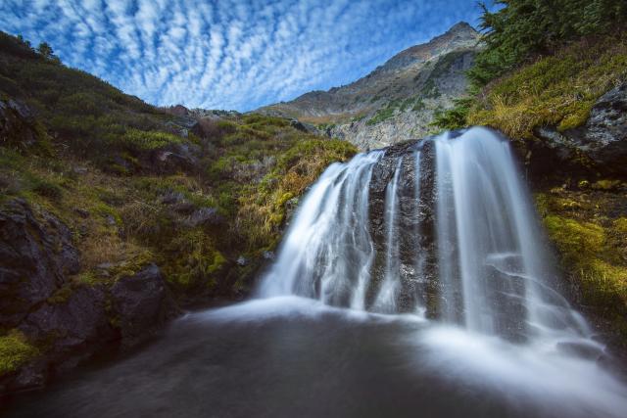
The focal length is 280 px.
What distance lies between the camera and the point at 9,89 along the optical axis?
10.7 m

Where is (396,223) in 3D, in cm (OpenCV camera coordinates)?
(187, 33, 624)

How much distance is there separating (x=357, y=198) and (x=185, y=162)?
323 inches

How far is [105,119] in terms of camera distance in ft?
38.2

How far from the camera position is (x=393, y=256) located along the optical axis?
620cm

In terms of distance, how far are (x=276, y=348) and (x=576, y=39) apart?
1212 cm

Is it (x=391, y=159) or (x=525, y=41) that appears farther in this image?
(x=525, y=41)

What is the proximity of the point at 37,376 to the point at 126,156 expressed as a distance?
342 inches

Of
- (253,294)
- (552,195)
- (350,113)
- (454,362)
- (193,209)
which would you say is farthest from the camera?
(350,113)

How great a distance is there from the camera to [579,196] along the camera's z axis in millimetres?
5258

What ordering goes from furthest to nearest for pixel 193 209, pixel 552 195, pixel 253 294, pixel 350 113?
pixel 350 113, pixel 193 209, pixel 253 294, pixel 552 195

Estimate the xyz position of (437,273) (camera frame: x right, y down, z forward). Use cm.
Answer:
(250, 130, 557)

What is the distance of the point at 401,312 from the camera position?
5809mm

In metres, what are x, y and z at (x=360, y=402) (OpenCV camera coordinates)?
(0.56, 2.33, 3.32)

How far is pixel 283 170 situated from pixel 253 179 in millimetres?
1515

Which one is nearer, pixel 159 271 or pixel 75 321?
pixel 75 321

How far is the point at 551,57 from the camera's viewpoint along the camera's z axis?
330 inches

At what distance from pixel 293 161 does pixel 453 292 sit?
26.1ft

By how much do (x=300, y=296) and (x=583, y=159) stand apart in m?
6.63

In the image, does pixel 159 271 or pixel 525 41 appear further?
pixel 525 41

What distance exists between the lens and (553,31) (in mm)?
9008

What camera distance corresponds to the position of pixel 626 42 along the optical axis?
669 centimetres

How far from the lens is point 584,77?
6555 millimetres
